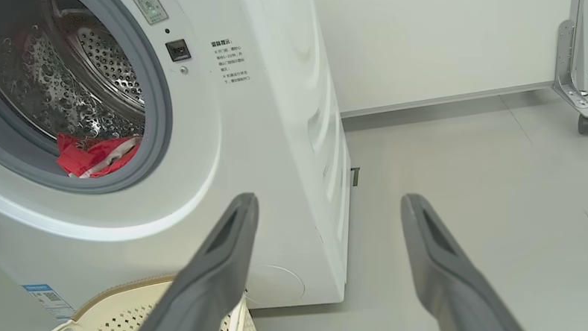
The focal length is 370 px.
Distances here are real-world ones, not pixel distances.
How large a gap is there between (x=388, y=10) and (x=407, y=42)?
89 mm

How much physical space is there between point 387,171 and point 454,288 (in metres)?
0.806

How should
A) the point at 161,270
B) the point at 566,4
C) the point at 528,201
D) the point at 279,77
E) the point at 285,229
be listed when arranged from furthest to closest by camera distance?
the point at 566,4, the point at 528,201, the point at 161,270, the point at 285,229, the point at 279,77

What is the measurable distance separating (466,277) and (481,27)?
919 mm

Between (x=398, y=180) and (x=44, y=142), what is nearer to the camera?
(x=44, y=142)

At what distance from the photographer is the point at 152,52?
0.382 metres

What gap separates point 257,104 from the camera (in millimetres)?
379

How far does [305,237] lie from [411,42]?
0.612 metres

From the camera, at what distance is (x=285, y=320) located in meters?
0.586

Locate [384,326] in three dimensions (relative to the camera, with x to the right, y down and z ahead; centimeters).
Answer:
(13.2, 23.9, 53.2)

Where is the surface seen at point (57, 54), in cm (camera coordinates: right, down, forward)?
(-35.1, -16.5, 55.9)

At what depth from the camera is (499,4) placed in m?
0.796

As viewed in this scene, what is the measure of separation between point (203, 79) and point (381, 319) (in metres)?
0.422

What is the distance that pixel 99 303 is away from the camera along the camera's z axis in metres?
0.550

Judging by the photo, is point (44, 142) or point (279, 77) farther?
point (44, 142)

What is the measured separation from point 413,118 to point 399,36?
0.836ft

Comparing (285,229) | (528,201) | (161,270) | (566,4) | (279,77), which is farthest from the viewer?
(566,4)

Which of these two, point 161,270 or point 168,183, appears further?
point 161,270

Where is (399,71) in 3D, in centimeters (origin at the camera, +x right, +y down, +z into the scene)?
(26.4, -23.6, 92.0)

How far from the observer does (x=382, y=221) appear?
0.721 m

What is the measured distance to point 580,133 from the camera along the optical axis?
2.559 ft

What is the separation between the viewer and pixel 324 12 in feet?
2.834

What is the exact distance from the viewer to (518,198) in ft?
2.204
